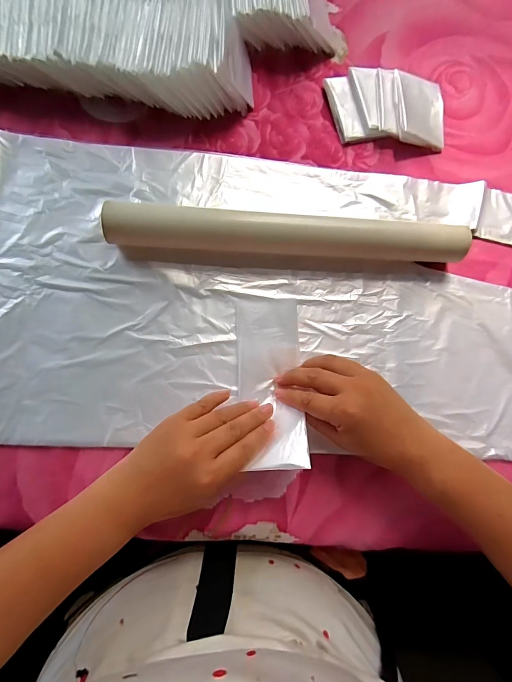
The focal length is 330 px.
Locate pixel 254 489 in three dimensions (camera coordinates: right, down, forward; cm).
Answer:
(-0.1, 14.0, 31.0)

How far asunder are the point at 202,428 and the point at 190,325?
0.362 ft

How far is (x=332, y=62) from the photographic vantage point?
0.392 m

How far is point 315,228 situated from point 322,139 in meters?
0.113

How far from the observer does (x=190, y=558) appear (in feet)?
1.063

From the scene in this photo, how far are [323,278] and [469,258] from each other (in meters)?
0.170

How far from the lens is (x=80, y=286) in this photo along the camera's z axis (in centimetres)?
32.1

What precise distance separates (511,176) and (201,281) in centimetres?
38.4

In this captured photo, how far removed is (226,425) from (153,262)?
0.585 ft

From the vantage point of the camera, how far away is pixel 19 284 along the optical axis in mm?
317

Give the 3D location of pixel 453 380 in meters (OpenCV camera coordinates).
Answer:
(0.208, 0.041, 0.348)

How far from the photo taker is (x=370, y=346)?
0.341 m

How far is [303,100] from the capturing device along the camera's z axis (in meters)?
0.381

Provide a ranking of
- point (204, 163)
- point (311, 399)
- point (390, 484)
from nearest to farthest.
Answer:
1. point (311, 399)
2. point (390, 484)
3. point (204, 163)

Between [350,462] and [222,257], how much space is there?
242 mm

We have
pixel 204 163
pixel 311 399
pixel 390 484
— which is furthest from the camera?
pixel 204 163

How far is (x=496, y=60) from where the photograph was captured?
1.328 ft

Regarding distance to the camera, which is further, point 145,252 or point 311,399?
point 145,252

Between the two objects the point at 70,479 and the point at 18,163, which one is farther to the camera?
the point at 18,163

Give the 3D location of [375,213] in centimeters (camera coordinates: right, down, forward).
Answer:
(13.1, -13.9, 36.1)

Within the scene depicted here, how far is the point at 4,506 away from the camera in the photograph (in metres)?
0.288

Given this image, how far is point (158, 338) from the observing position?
1.058ft

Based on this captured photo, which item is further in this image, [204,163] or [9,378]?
[204,163]
